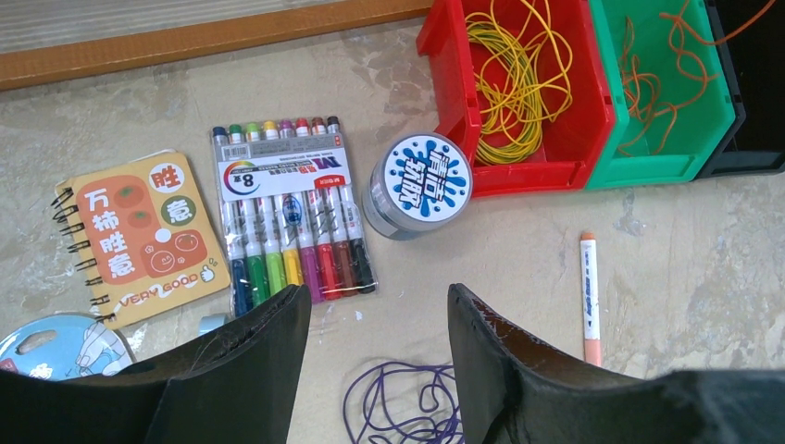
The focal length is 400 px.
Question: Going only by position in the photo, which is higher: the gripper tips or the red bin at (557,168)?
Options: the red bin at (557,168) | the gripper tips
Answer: the red bin at (557,168)

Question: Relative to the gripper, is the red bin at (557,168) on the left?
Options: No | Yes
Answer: No

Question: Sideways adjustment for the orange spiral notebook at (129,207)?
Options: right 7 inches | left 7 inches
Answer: left 7 inches

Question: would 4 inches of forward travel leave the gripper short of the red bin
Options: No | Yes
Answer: Yes

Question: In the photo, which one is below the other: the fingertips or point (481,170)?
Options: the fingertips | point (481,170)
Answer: the fingertips

